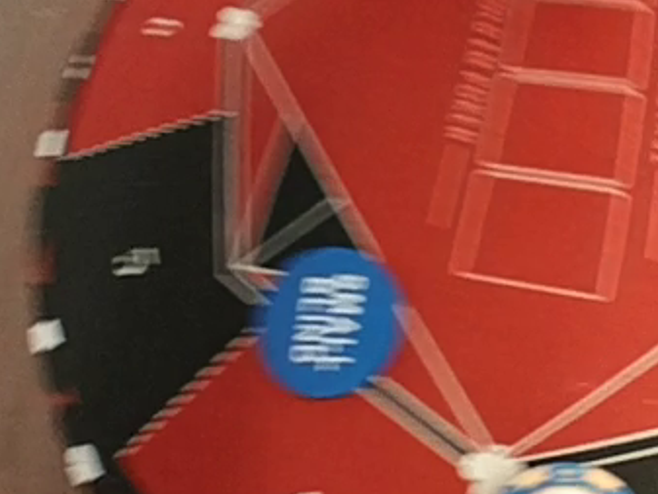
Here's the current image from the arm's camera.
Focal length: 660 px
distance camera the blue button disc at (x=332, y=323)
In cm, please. The blue button disc at (x=332, y=323) has a depth from the camera of 20.4 centimetres.
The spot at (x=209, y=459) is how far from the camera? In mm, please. The spot at (x=209, y=459) sits 210 millimetres from the camera.
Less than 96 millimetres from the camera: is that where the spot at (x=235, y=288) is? no
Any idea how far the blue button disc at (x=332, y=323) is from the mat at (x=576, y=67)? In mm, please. The distance of the blue button disc at (x=332, y=323) from the mat at (x=576, y=67) is about 117 millimetres.
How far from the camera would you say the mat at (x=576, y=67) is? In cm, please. In camera coordinates, the mat at (x=576, y=67) has a depth of 20.5 centimetres.
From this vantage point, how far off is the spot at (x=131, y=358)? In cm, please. The camera sees the spot at (x=131, y=358) at a depth of 23.6 centimetres.
